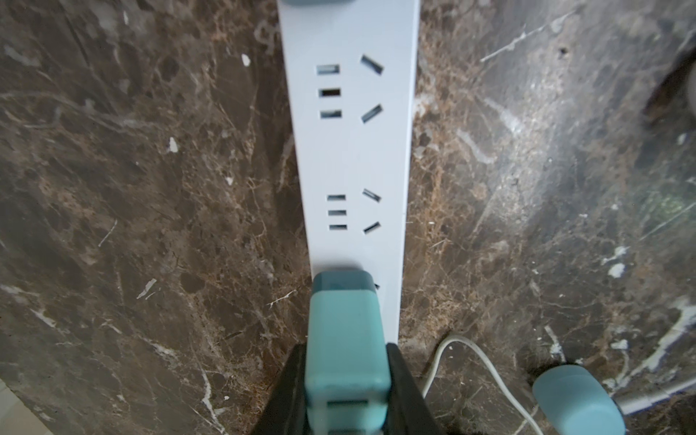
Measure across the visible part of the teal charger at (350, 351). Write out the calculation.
Actual size ~ 2.4 cm
Endpoints: (306, 353), (386, 351)
Apparent size = sqrt((386 - 306)**2 + (353 - 351)**2) = 80 px
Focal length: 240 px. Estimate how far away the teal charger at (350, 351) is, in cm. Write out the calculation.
Depth = focal length * actual size / apparent size = 240 * 2.4 / 80 = 7.2 cm
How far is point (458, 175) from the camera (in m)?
0.12
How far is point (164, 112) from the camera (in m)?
0.12
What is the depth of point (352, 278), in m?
0.09
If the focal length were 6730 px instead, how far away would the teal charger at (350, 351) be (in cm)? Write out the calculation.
Depth = focal length * actual size / apparent size = 6730 * 2.4 / 80 = 201.9 cm
